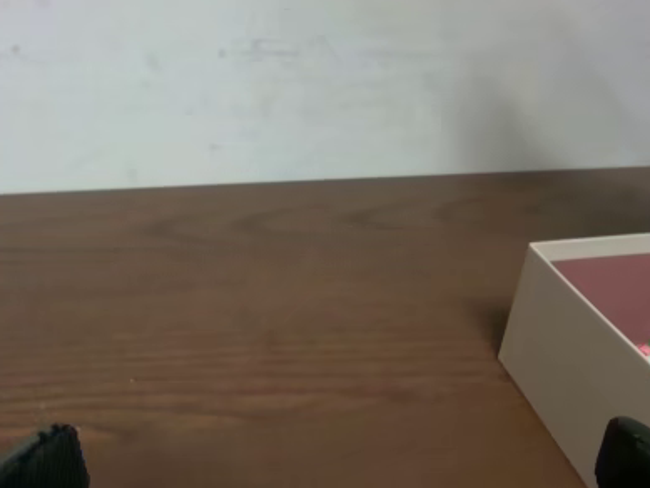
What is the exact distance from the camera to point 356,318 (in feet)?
1.328

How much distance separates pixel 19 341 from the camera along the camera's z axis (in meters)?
0.367

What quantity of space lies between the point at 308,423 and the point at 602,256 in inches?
8.27

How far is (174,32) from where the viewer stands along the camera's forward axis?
506 mm

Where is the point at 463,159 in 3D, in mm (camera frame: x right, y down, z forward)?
(161, -98, 631)

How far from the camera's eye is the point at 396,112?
1.926 ft

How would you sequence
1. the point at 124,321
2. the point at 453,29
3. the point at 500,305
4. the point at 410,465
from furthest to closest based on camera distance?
1. the point at 453,29
2. the point at 500,305
3. the point at 124,321
4. the point at 410,465

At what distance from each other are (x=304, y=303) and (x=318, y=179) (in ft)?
0.739

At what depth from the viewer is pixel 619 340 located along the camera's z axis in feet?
0.827

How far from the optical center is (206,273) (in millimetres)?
448

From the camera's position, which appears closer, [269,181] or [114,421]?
[114,421]

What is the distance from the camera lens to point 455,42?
56.1cm

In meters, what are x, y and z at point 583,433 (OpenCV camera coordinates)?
(0.137, 0.101, 0.283)

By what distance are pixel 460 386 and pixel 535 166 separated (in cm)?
39.4

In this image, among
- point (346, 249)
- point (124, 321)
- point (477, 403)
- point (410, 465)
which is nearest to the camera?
point (410, 465)

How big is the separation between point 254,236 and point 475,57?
0.300 metres

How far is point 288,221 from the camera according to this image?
20.82 inches

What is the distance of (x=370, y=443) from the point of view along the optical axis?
1.009ft

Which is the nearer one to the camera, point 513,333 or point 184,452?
point 184,452

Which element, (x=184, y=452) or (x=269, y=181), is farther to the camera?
(x=269, y=181)

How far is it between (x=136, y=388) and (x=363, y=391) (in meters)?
0.142

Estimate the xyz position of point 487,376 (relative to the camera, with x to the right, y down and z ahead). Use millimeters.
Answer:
(108, 88, 358)

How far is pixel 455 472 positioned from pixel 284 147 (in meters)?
0.385
